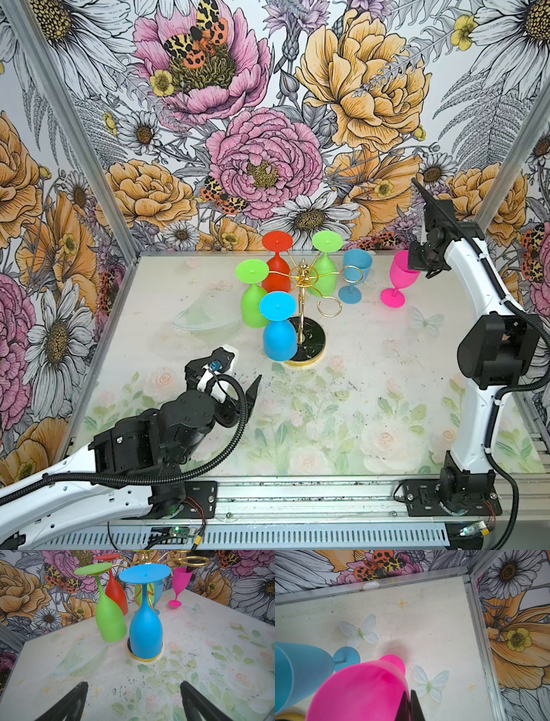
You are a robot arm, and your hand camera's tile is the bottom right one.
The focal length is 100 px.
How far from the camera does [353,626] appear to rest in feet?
0.902

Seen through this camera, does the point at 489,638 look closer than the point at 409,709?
No

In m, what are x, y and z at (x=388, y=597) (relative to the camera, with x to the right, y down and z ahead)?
(-0.072, -0.105, 0.294)

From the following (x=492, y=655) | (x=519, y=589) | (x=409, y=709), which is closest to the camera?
(x=409, y=709)

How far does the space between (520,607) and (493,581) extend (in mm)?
108

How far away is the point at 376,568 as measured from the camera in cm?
28.2

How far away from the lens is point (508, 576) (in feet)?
0.886

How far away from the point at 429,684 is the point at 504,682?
252mm

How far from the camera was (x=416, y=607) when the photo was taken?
297 millimetres

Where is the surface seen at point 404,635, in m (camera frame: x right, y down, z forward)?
(-0.024, 0.001, 0.283)

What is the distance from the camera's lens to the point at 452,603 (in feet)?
1.008

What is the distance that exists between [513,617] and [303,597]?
603mm

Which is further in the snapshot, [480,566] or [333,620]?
[480,566]

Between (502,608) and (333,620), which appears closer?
(333,620)

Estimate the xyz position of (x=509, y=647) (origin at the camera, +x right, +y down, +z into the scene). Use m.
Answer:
(0.280, 0.034, 0.288)

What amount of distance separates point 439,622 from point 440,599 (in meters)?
0.066

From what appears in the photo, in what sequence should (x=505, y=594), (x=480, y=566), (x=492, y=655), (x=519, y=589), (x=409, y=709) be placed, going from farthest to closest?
(x=492, y=655), (x=480, y=566), (x=505, y=594), (x=519, y=589), (x=409, y=709)

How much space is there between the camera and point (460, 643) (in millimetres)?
294

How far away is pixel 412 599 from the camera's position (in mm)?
299

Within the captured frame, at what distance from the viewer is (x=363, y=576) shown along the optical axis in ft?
0.983

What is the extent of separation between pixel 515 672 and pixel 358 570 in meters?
0.516

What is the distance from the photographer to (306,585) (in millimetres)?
279
